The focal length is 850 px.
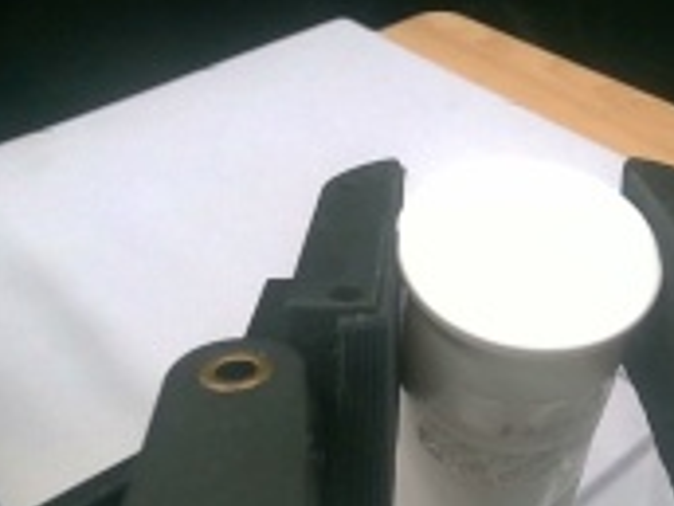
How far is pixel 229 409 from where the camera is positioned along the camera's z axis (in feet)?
0.210

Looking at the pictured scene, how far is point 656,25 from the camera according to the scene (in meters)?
1.590

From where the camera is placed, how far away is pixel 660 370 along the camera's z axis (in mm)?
85

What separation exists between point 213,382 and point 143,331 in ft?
1.192

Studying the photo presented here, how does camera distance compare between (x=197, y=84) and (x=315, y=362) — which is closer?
(x=315, y=362)

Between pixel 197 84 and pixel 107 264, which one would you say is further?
pixel 197 84

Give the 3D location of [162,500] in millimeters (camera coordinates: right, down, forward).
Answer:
(-11, 15, 56)

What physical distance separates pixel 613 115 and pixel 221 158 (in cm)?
26.3

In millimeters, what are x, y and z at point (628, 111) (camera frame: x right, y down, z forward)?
(201, -97, 564)

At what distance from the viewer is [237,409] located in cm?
6.4

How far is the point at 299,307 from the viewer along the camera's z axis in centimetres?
7.2

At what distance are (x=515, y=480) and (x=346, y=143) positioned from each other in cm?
45.2

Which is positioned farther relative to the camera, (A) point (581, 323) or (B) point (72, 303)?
(B) point (72, 303)

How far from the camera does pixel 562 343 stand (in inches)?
3.04

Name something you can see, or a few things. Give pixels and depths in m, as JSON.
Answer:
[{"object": "white tube", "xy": [511, 354], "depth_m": 0.078}]

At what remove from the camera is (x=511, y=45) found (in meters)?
0.661

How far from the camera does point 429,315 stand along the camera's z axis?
0.267ft

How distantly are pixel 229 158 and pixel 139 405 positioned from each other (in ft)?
0.651
